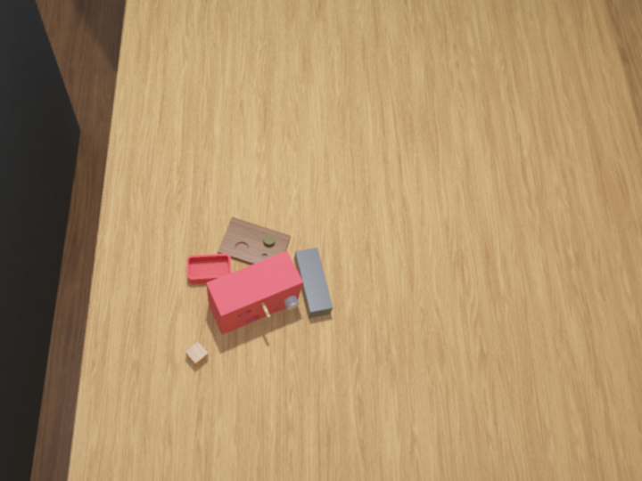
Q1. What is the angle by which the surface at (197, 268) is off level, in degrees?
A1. 0

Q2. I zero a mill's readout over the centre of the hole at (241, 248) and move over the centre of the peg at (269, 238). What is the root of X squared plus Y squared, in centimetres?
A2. 4.9

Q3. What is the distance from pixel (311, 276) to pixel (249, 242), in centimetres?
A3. 12.9

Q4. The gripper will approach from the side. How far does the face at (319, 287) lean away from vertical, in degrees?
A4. 90

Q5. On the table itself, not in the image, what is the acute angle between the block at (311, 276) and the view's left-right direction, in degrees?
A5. 76

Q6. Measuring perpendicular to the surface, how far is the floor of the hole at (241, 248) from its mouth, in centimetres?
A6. 0.5

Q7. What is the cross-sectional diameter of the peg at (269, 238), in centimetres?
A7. 2.1

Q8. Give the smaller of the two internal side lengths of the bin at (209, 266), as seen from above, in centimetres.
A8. 3.6

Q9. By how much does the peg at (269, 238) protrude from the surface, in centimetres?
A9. 1.1

